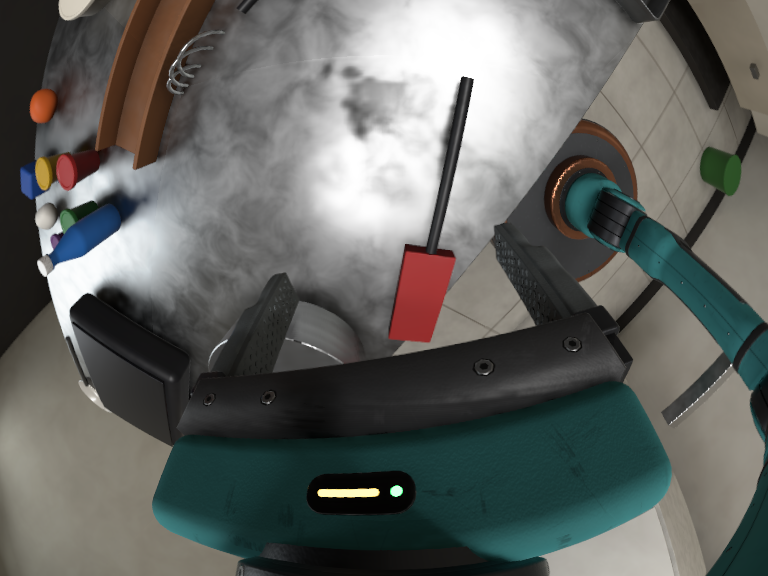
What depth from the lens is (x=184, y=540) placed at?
1.163 metres

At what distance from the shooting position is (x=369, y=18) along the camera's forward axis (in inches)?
9.44

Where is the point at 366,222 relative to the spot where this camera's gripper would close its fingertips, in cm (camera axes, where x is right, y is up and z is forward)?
(-2.6, 7.5, 23.7)

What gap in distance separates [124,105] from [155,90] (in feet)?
0.367

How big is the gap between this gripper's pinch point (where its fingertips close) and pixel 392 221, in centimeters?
24.8

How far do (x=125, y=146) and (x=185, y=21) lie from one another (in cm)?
21.8

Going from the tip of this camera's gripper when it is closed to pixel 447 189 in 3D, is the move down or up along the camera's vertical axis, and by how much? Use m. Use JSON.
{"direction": "up", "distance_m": 0.107}

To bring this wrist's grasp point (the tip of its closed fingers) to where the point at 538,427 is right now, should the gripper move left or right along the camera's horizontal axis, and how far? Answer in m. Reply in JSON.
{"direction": "right", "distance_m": 0.023}

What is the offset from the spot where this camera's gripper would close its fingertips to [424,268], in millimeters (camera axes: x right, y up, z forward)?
(52, 14, 247)

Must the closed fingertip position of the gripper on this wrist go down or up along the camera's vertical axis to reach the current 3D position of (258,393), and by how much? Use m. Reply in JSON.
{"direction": "down", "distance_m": 0.039}

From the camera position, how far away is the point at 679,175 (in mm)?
1014

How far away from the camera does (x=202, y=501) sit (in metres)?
0.042

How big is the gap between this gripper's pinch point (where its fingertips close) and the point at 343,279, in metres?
0.295

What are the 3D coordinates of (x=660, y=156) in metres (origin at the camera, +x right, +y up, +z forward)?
(1.488, 0.708, 0.981)

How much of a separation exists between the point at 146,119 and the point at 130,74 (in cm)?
11.1

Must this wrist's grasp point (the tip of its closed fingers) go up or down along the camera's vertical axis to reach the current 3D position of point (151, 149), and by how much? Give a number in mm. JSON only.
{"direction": "up", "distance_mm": 183}

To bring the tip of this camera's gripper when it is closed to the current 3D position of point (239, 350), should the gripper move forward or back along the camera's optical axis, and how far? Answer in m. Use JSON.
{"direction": "back", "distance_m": 0.046}

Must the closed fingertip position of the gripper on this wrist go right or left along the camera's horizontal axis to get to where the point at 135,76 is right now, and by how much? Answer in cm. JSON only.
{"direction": "left", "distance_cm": 36.0}

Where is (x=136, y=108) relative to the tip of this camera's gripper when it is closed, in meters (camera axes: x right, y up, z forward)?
(-0.363, 0.249, 0.113)

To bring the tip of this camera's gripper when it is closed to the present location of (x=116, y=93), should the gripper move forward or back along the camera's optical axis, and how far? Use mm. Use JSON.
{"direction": "forward", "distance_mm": 76}
